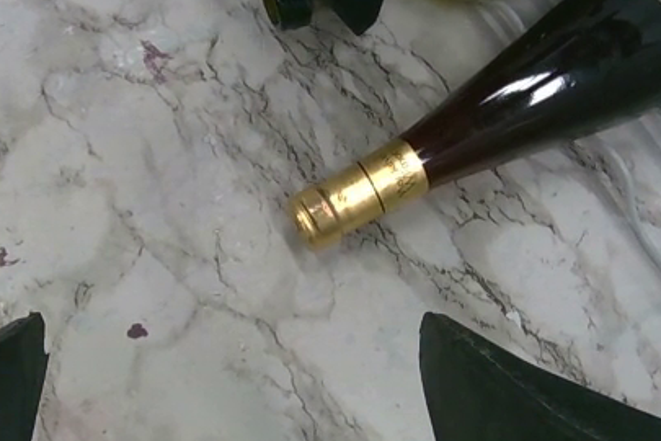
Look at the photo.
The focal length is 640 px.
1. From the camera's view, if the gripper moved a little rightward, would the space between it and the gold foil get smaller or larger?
smaller
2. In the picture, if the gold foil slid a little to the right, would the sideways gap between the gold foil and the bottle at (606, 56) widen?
no
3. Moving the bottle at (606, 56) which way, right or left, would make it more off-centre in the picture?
right
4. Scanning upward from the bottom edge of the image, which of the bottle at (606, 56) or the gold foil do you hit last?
the bottle
